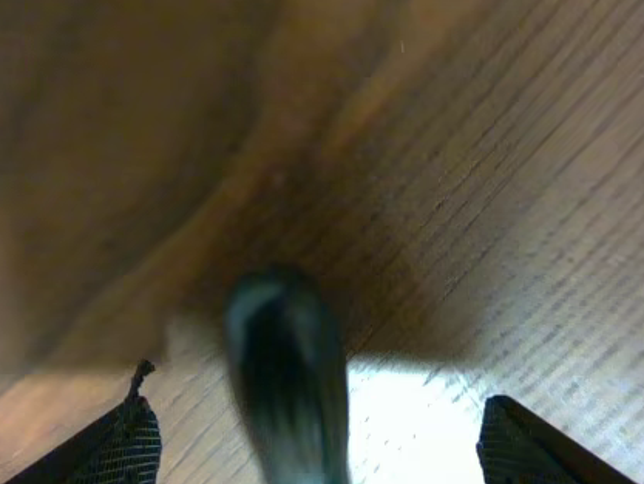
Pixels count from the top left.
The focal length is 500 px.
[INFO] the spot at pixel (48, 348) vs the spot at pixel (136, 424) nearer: spot at pixel (136, 424)
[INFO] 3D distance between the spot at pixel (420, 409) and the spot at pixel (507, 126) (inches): 2.5
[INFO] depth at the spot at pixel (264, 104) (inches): 3.9
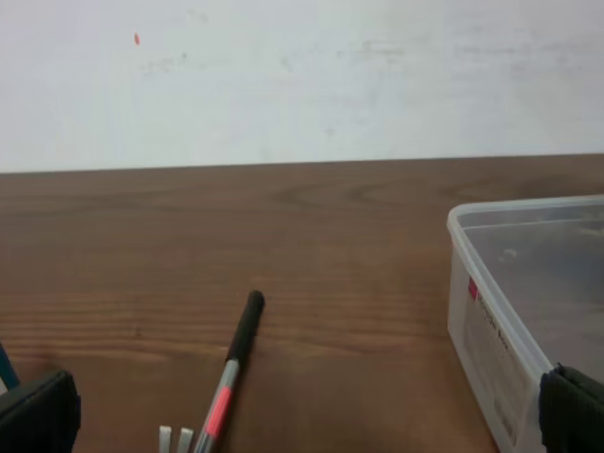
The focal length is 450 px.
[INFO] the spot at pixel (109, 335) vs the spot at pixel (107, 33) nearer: spot at pixel (109, 335)
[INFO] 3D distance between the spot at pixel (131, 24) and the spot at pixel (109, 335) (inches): 15.2
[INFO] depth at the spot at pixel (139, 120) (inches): 23.8
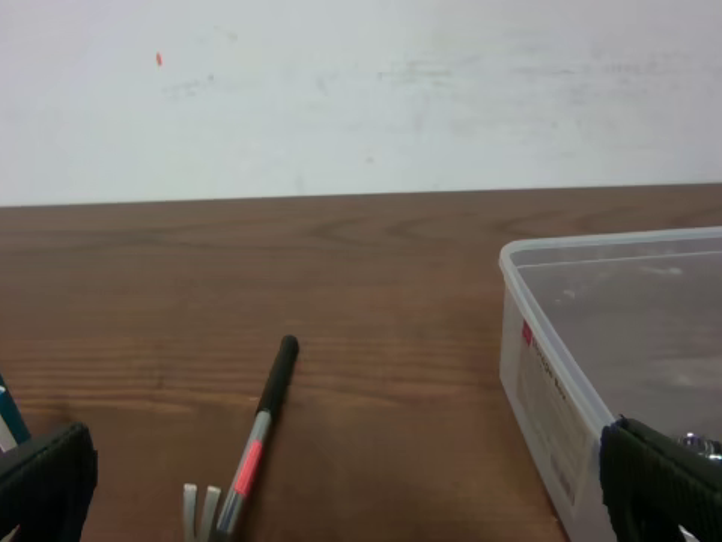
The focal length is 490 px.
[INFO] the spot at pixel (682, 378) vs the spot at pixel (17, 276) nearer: spot at pixel (682, 378)
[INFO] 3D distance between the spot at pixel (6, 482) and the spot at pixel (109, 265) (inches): 18.6
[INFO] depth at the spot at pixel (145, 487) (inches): 10.8
